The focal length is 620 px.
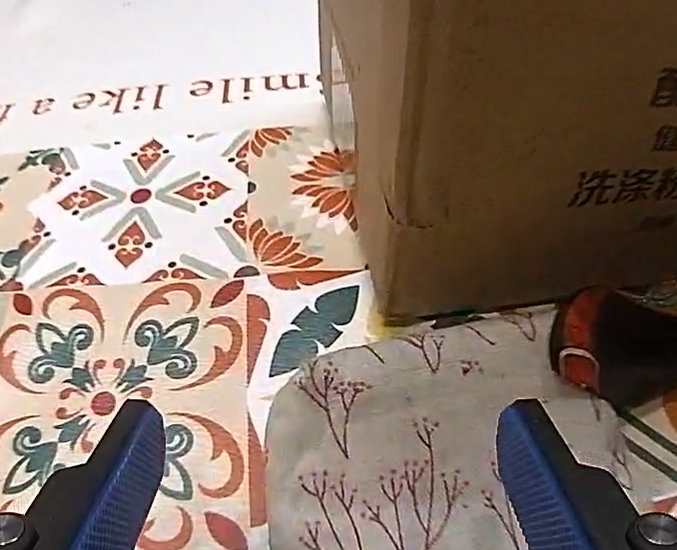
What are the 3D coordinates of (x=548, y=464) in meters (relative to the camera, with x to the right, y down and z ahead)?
(0.035, 0.032, 0.095)

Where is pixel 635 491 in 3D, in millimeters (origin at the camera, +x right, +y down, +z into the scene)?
(86, 64, 156)

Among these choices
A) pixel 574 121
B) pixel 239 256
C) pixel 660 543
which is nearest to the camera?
pixel 660 543

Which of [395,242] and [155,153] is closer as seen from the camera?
[395,242]

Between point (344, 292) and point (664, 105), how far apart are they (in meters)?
0.119

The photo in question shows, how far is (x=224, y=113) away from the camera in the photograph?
0.284m

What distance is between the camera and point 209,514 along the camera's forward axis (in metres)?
0.155

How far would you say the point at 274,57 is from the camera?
32.3 centimetres

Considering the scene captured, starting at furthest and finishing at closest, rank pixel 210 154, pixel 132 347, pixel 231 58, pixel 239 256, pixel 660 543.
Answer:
pixel 231 58 → pixel 210 154 → pixel 239 256 → pixel 132 347 → pixel 660 543

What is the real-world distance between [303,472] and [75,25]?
354 mm

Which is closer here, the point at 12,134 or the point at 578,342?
the point at 578,342

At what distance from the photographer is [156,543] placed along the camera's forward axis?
149 mm

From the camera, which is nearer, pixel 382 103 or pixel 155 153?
pixel 382 103

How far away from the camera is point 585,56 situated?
12.7cm

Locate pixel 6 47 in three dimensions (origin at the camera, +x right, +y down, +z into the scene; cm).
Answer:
(-22.4, -15.2, 35.0)

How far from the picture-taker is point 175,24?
1.173ft

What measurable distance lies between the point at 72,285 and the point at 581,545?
19.0 centimetres

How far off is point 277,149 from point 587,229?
0.142m

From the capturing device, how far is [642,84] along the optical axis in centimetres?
13.4

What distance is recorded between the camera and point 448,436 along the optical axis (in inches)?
5.92

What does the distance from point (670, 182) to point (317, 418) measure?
0.122 metres

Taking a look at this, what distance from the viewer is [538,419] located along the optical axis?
10.7 centimetres

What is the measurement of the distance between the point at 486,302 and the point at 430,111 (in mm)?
80
